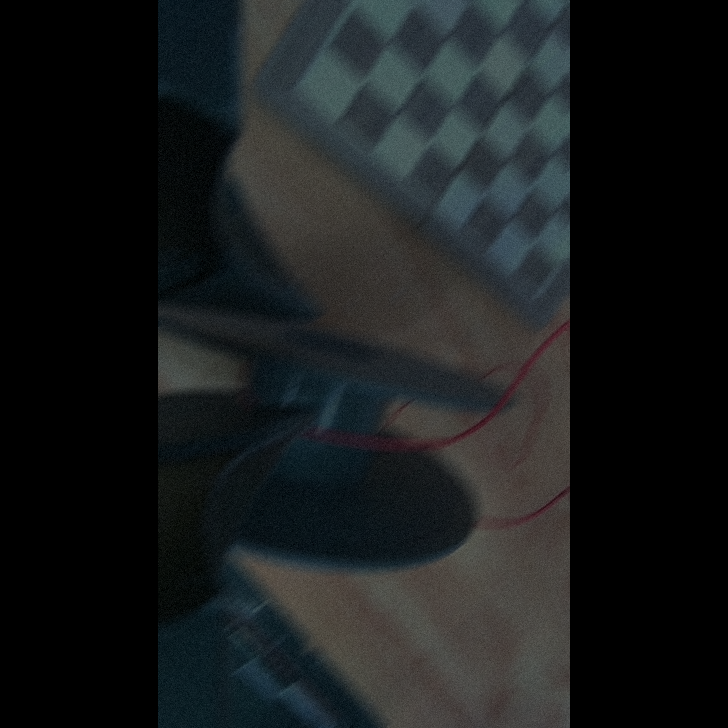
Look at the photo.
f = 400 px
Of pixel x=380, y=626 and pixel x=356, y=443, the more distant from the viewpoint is pixel x=380, y=626.
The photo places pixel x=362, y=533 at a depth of 0.161 meters.
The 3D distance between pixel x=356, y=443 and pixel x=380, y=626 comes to 0.302 meters.
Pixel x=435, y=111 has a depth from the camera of 0.280 meters.
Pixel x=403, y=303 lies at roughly 0.330 meters from the camera.
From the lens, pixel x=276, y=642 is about 0.384 meters away.
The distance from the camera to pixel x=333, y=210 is 0.299 meters.
